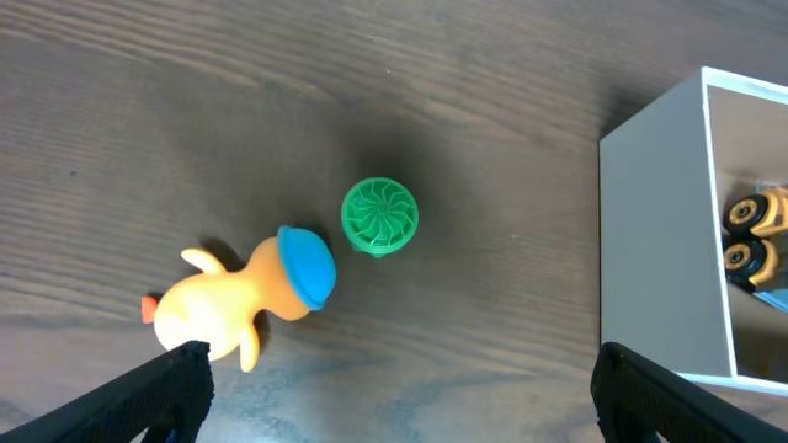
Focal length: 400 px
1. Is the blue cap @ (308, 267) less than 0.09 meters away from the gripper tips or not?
no
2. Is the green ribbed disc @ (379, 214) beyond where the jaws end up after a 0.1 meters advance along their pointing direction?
yes
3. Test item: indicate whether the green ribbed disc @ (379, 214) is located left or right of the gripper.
left
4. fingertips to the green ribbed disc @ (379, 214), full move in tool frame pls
left 0.010 meters, down 0.039 meters and forward 0.168 meters
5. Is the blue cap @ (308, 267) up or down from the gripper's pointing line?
down
